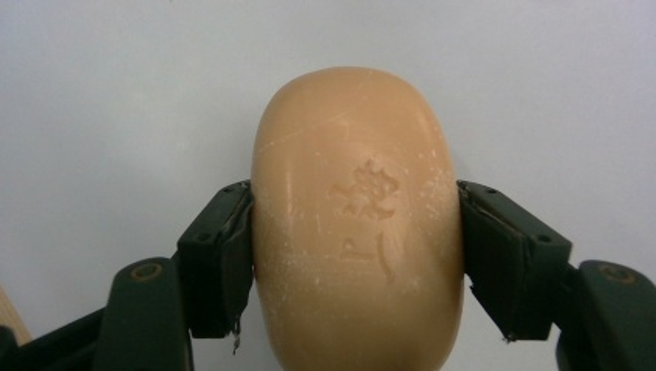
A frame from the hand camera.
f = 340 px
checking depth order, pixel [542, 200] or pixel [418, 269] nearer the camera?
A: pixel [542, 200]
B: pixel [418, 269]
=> B
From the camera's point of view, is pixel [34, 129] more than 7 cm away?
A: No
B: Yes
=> B
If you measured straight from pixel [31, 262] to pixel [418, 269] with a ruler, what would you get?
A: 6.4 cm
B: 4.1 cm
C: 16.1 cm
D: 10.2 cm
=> C
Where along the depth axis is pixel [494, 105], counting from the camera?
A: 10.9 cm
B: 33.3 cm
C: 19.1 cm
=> C
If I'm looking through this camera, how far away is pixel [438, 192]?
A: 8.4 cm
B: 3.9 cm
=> A
